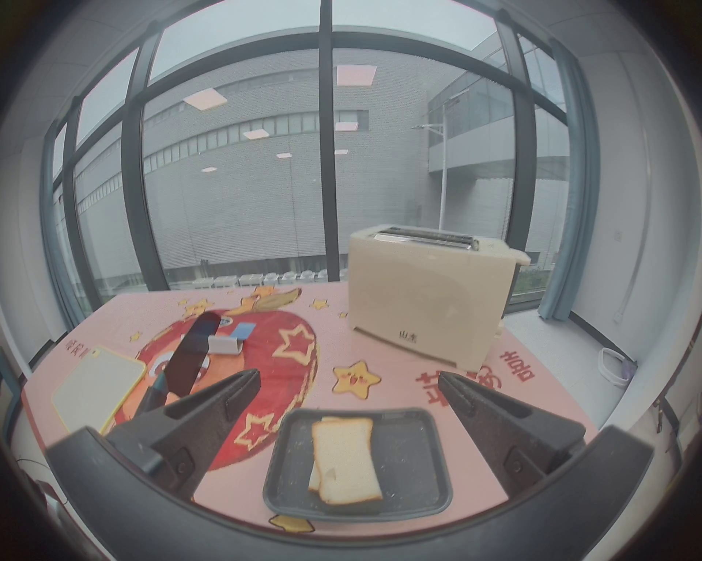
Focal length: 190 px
1. What's the distance to point (365, 343) from the camera position in centimetres? Just the number.
29.8
2. What distance separates point (363, 175) from the camera in centimetres? Just the number.
102.0
3. What's the camera's distance to point (321, 404) in centimetres? Just the number.
20.1
4. Please give distance of point (363, 175) from point (412, 405). Use centimetres. Just the number.
112.3
